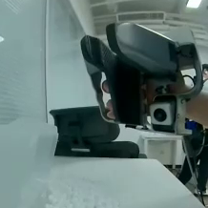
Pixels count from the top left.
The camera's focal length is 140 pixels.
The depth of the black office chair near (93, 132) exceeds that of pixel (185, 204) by 15.7 inches.
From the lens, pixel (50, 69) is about 38.1 inches away.
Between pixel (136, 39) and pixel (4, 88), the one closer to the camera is pixel (136, 39).
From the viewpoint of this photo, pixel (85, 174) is 15.1 inches away.
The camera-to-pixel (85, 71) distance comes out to 81.2 inches.
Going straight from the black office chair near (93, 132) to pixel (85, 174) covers 9.4 inches.
